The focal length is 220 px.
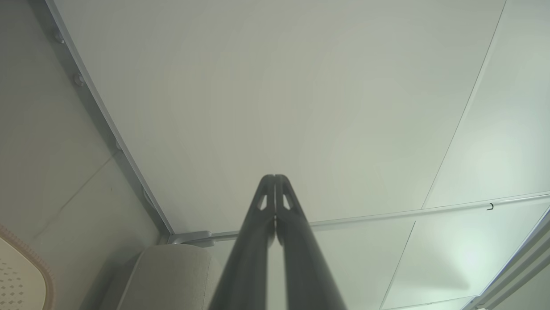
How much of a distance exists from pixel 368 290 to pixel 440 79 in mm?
1202

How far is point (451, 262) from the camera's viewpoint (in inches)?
43.39

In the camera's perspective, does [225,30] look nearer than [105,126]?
Yes

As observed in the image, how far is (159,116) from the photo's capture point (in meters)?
0.623

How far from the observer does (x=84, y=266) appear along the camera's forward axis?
559 millimetres

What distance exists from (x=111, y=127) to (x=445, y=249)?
4.853 feet

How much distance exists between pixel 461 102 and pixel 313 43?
47.4 cm

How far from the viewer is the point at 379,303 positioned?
4.429ft

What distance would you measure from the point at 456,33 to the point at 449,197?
625mm

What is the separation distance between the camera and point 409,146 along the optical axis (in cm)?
68.8

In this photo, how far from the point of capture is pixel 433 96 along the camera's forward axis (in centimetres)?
59.0

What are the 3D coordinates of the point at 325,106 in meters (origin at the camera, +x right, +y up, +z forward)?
(0.143, 0.139, 0.610)

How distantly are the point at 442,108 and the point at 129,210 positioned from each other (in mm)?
1071

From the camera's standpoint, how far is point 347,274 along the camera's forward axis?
1.130 m

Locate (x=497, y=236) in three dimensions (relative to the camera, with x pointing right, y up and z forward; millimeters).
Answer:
(1072, -392, 985)

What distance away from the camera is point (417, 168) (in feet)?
2.430

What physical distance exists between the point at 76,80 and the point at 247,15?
0.518 meters

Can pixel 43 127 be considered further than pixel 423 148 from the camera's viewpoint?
No

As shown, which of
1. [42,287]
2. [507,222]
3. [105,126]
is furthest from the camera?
[507,222]

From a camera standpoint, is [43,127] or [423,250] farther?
[423,250]

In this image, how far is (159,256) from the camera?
62.2 centimetres

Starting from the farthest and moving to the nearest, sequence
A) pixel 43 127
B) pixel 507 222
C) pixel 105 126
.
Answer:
pixel 507 222
pixel 105 126
pixel 43 127

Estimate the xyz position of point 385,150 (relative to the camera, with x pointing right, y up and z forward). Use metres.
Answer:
(0.361, 0.014, 0.699)
